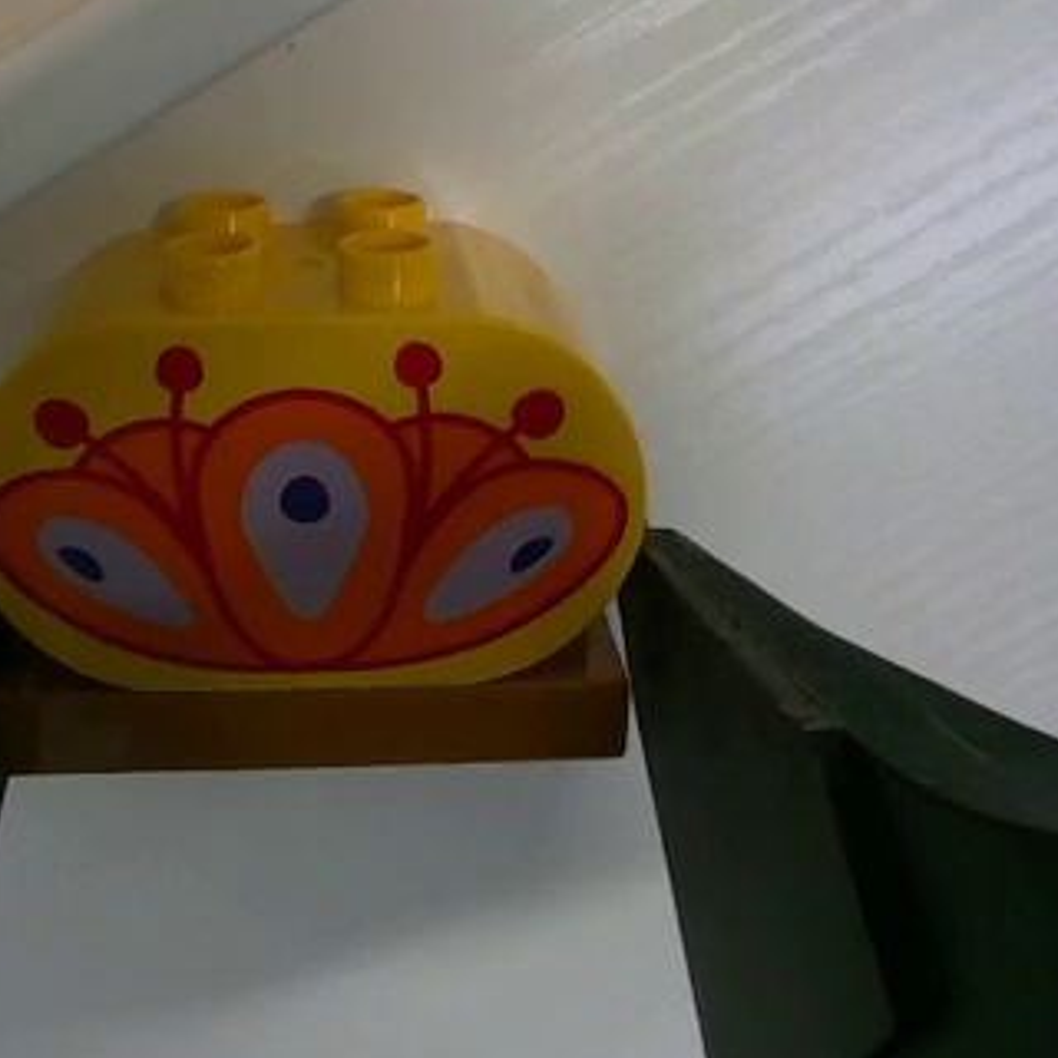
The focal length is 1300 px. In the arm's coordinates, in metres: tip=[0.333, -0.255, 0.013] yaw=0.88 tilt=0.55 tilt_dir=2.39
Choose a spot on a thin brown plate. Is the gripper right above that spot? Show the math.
Thin brown plate: at (302, 719)
Spot straight below the gripper: (324, 549)
Error right in the picture ≈ -0.003 m
Error up in the picture ≈ -0.005 m
Picture right, in the arm's axes = (cos(yaw), sin(yaw)) = (cos(0.88), sin(0.88)) = (0.637, 0.771)
Picture up, in the arm's axes = (-sin(yaw), cos(yaw)) = (-0.771, 0.637)
Move = error right × picture right + error up × picture up = -0.003 × (0.637, 0.771) + (-0.005) × (-0.771, 0.637) = (0.002, -0.005) m
Goal = tip + move = (0.333, -0.255) + (0.002, -0.005) = (0.335, -0.260) m
Length of the move = √(0.002² + (-0.005)²) = 0.005 m
Lined up (within 0.02 m)? 0.005 < 0.02, so yes
